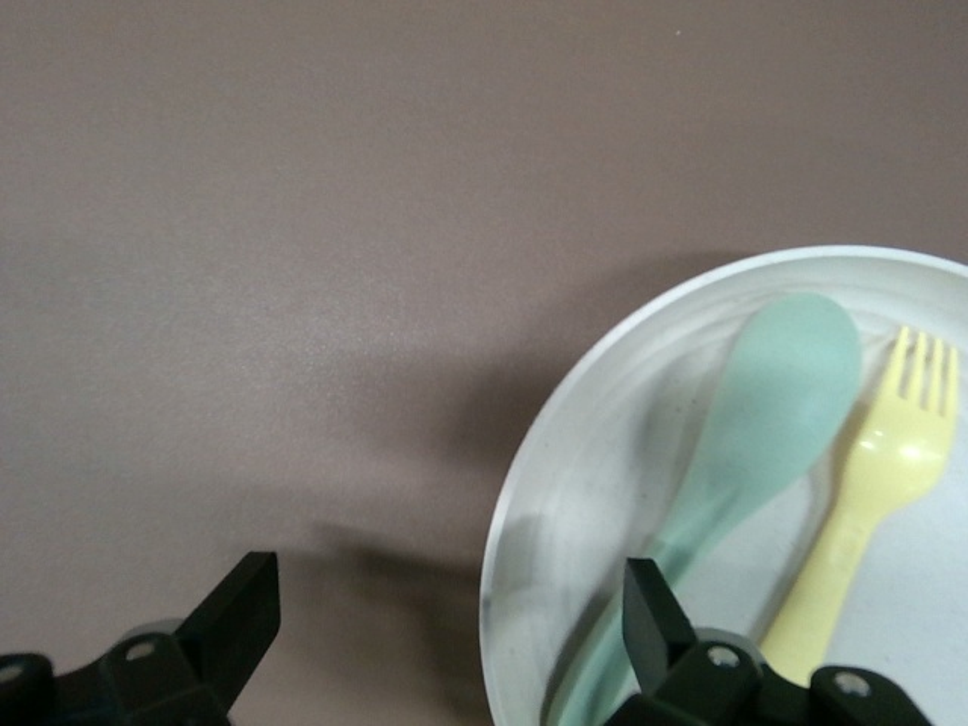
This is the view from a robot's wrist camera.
What is the remaining forward travel for the fingers to reach the fork at (885, 452)?
roughly 0.007 m
What is the vertical displacement of the fork at (885, 452) from the gripper axis in the tool frame?
0.038 m up
Along the hand's own axes, what displacement gets it to the plate at (605, 452)?
0.046 m right, 0.035 m up, 0.018 m forward
Is the fork at (885, 452) to the gripper's left or to its right?
right
